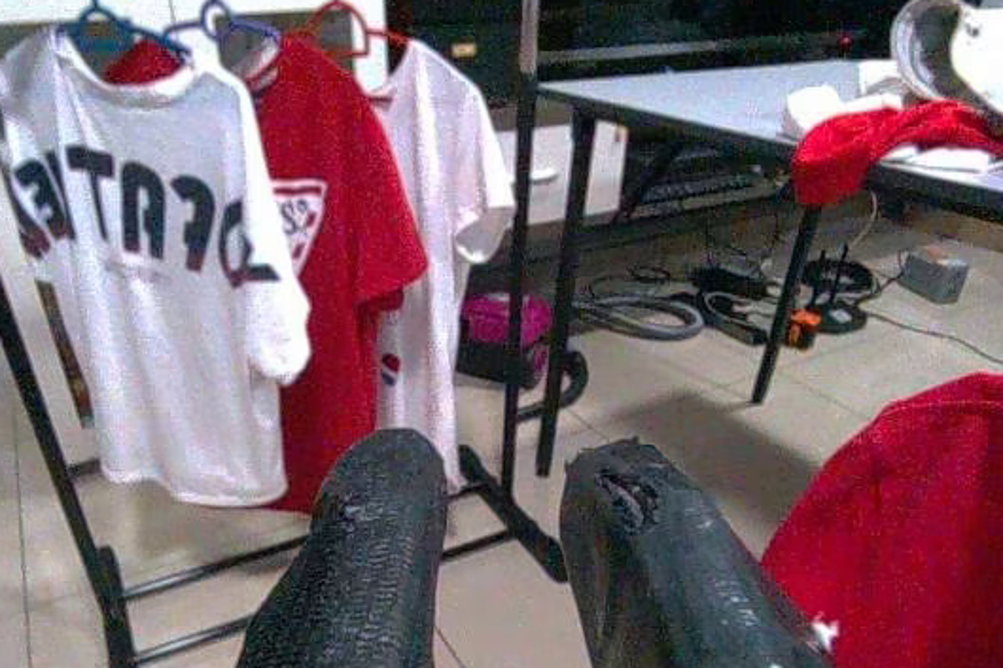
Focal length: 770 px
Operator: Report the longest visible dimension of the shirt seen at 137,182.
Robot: roughly 50 cm
